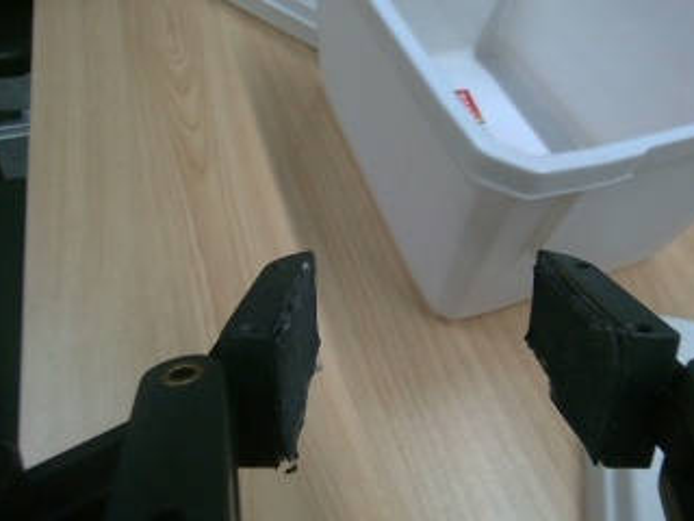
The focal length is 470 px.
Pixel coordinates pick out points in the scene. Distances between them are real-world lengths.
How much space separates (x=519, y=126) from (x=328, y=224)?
16.2 cm

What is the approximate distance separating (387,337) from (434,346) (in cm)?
2.5

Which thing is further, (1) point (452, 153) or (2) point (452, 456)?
(2) point (452, 456)

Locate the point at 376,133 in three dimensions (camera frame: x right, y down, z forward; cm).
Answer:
(1.6, -6.7, 24.8)

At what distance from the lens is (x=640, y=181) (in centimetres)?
16.9

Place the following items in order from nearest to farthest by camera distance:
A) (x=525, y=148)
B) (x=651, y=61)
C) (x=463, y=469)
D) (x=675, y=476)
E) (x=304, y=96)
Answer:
(x=675, y=476), (x=463, y=469), (x=651, y=61), (x=525, y=148), (x=304, y=96)

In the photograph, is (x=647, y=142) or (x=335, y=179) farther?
(x=335, y=179)

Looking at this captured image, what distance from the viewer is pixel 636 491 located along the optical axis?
0.585 ft

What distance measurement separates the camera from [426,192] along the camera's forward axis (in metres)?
0.204

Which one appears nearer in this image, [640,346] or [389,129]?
[640,346]

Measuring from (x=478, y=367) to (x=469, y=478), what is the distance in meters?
0.053

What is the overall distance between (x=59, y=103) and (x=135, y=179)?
93 millimetres

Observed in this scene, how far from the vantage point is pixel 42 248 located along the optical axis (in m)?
0.269

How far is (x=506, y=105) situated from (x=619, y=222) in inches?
6.88

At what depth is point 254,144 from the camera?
31.8 centimetres

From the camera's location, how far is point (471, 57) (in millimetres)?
371

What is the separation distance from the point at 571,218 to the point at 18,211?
15.63 inches

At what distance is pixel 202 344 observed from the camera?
0.789 feet

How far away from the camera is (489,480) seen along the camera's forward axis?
206 mm

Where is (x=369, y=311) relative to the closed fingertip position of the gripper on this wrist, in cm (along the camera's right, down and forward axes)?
(-0.6, 2.1, 14.0)

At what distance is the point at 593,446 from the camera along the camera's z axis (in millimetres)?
75

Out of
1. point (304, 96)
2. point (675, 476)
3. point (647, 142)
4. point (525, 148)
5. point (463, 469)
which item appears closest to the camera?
point (675, 476)

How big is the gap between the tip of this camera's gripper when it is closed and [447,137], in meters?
0.064

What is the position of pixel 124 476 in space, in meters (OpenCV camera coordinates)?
(-0.026, 0.025, 0.056)

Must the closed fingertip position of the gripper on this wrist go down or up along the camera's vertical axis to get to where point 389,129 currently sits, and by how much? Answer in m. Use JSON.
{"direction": "up", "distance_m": 0.070}

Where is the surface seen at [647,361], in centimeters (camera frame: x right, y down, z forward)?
(4.4, 1.5, 6.6)

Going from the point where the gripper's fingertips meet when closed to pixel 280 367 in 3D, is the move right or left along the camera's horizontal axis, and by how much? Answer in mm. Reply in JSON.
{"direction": "left", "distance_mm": 29}
